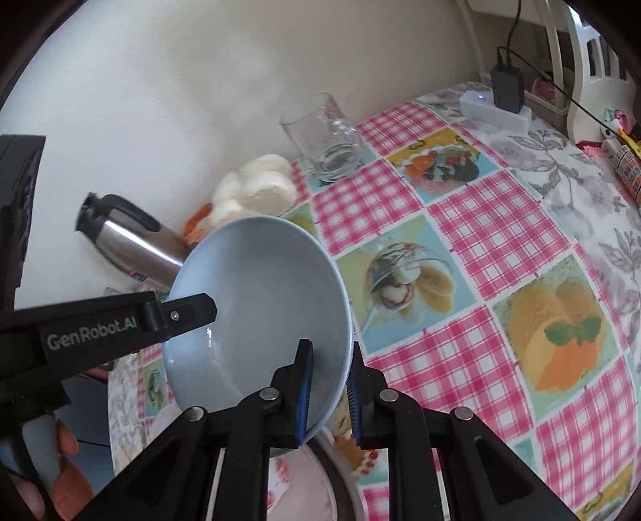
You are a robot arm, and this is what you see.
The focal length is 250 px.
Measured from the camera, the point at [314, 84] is 13.4 inches away.
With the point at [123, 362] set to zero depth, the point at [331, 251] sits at -8.4 inches.
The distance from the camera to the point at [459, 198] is 9.2 inches.
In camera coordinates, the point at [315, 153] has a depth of 12.1 inches.
